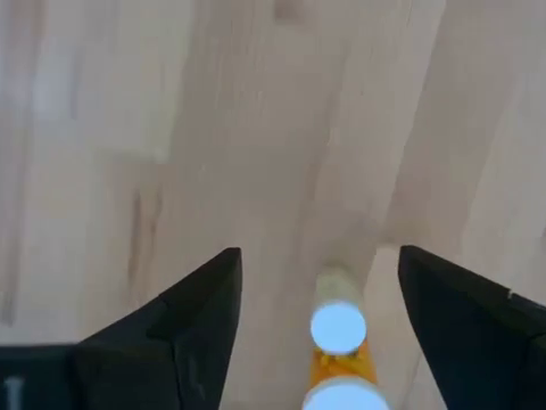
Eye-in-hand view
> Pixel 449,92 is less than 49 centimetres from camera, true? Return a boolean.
true
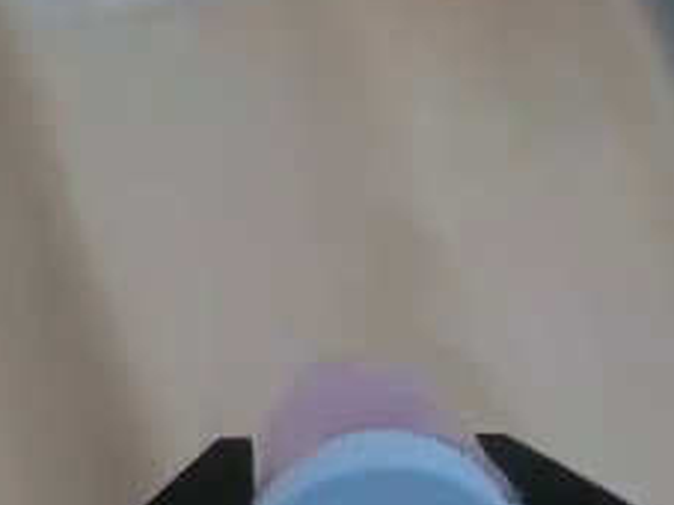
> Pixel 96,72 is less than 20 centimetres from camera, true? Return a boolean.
false
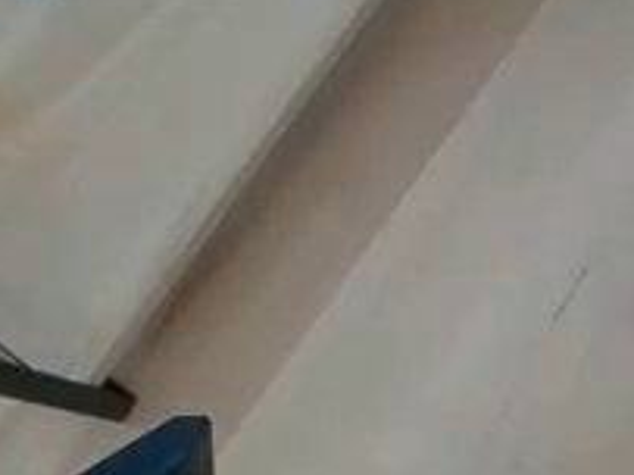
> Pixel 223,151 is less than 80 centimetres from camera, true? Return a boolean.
true
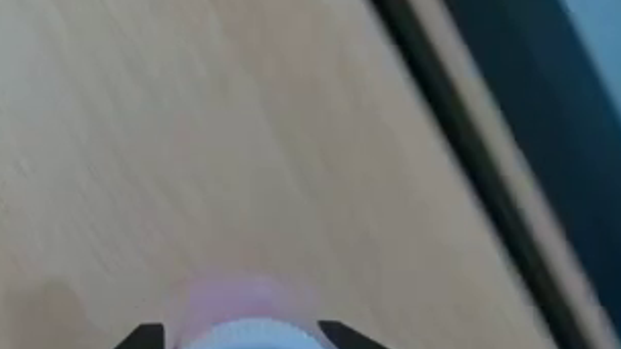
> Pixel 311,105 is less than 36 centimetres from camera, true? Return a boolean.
true
